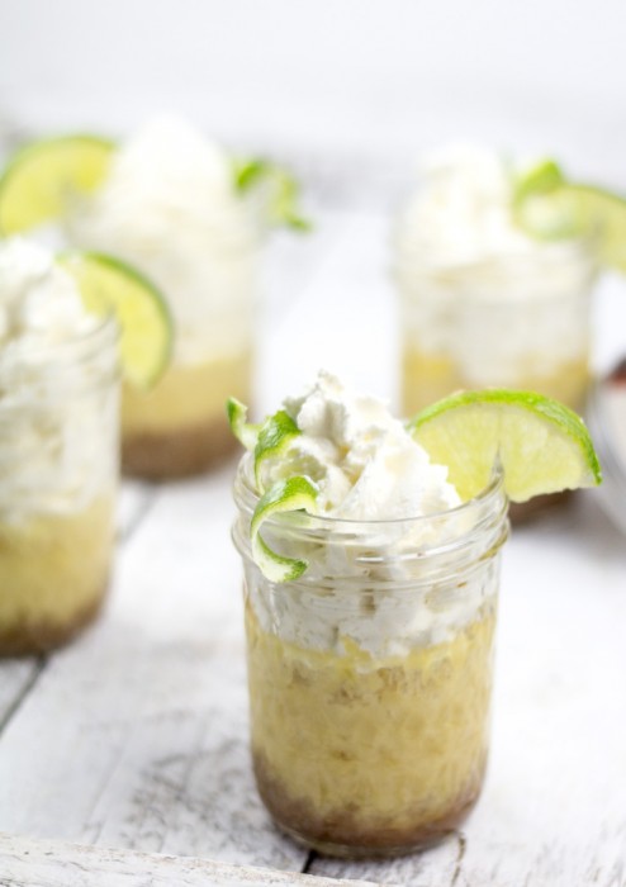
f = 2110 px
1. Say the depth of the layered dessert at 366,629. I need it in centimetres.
It's roughly 49.8 cm from the lens.
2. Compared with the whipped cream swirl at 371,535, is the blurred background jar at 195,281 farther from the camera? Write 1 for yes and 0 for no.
1
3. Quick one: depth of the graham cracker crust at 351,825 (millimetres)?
The graham cracker crust at 351,825 sits about 519 mm away.
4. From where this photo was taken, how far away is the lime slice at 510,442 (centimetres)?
I'd say 51.8 cm.
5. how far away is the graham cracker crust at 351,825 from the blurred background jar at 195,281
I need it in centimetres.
approx 25.9 cm
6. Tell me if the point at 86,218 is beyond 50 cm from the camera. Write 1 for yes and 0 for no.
1
